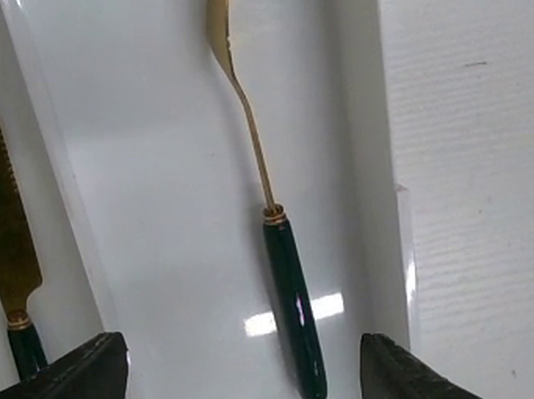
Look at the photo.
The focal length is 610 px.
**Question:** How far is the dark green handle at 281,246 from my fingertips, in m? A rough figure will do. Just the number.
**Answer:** 0.08

